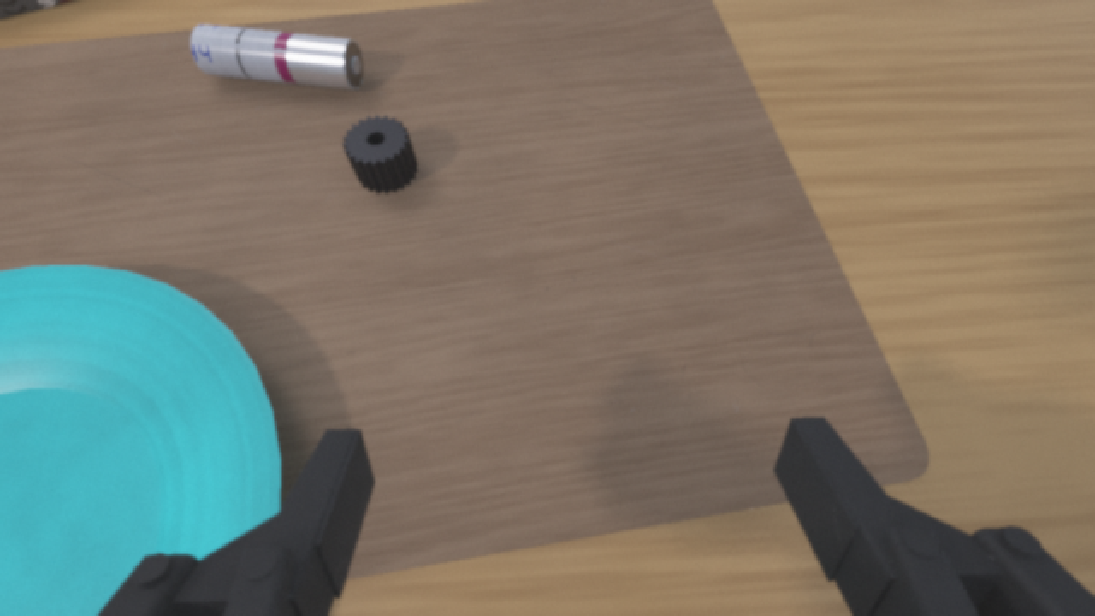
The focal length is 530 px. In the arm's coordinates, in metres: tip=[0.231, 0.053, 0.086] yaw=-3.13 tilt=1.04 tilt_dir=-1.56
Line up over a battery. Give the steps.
Battery: at (278, 57)
Where the gripper would land if it went straight down: (566, 495)
Offset right in the picture ≈ -0.118 m
Offset up in the picture ≈ 0.182 m
Picture right, in the arm's axes = (cos(yaw), sin(yaw)) = (cos(-3.13), sin(-3.13)) = (-1.000, -0.012)
Picture up, in the arm's axes = (-sin(yaw), cos(yaw)) = (0.012, -1.000)
Move = offset right · picture right + offset up · picture up = -0.118 · (-1.000, -0.012) + 0.182 · (0.012, -1.000) = (0.120, -0.181) m
New position = tip + move = (0.231, 0.053) + (0.120, -0.181) = (0.351, -0.128) m
Length of the move = √(0.120² + (-0.181)²) = 0.217 m
Lined up to begin with (within 0.02 m)? 0.217 ≥ 0.02, so no
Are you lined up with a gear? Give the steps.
Gear: at (384, 159)
Where the gripper would land if it went straight down: (566, 495)
Offset right in the picture ≈ -0.065 m
Offset up in the picture ≈ 0.122 m
Picture right, in the arm's axes = (cos(yaw), sin(yaw)) = (cos(-3.13), sin(-3.13)) = (-1.000, -0.012)
Picture up, in the arm's axes = (-sin(yaw), cos(yaw)) = (0.012, -1.000)
Move = offset right · picture right + offset up · picture up = -0.065 · (-1.000, -0.012) + 0.122 · (0.012, -1.000) = (0.066, -0.121) m
New position = tip + move = (0.231, 0.053) + (0.066, -0.121) = (0.297, -0.068) m
Length of the move = √(0.066² + (-0.121)²) = 0.138 m
Lined up (within 0.02 m)? 0.138 ≥ 0.02, so no
